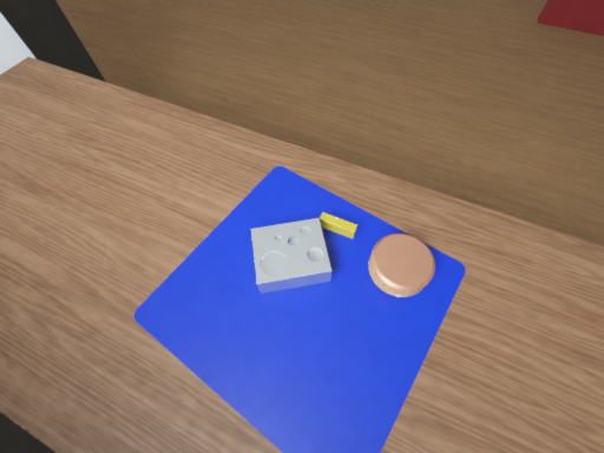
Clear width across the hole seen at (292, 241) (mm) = 15
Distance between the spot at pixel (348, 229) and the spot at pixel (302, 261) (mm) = 91
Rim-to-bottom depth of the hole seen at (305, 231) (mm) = 5
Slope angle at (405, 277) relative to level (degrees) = 0
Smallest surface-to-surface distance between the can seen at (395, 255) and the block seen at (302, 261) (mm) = 57
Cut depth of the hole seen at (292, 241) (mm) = 13
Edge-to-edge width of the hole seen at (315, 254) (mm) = 22
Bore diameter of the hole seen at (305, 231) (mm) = 15
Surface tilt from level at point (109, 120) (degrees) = 0
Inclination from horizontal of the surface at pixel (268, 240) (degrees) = 0
